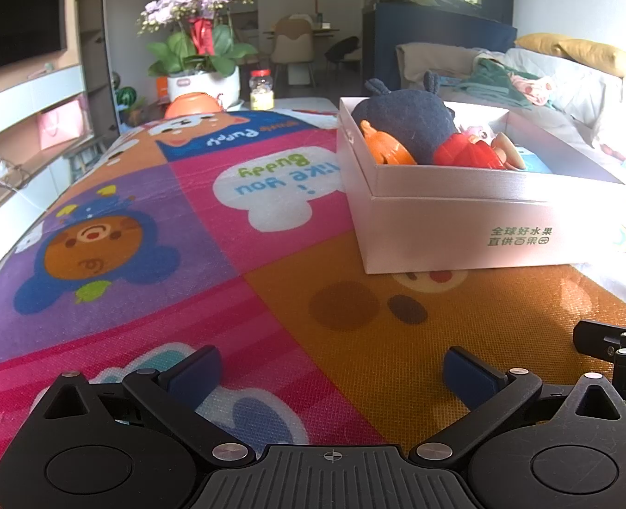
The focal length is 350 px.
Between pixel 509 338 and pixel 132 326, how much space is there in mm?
204

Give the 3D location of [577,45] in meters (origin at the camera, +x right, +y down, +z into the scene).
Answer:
(1.171, -0.973, 0.994)

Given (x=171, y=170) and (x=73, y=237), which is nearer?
(x=73, y=237)

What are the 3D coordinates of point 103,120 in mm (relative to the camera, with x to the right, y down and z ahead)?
(-1622, -1042, 2173)

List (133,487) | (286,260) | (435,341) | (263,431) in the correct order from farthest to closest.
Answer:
(286,260) → (435,341) → (263,431) → (133,487)

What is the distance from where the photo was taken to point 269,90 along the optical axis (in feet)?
3.579

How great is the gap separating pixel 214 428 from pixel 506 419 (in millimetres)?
68

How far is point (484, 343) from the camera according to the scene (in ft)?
0.510

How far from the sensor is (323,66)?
3557 millimetres

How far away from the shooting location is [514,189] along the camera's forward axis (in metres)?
0.169

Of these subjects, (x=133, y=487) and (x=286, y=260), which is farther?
(x=286, y=260)

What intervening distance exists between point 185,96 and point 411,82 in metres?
1.308

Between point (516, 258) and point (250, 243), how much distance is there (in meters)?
0.179

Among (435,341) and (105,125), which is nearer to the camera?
(435,341)

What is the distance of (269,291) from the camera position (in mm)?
193

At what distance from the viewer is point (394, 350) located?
157 millimetres

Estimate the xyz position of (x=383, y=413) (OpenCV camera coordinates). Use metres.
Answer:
(0.029, 0.065, 0.130)

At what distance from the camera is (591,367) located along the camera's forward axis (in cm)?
13.2

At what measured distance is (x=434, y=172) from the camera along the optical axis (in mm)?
165

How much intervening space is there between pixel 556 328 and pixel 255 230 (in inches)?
8.21

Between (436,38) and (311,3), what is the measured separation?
339.7 cm

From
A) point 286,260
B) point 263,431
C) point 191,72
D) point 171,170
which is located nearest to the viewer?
point 263,431

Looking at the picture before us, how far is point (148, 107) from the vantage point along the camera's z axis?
3109 millimetres
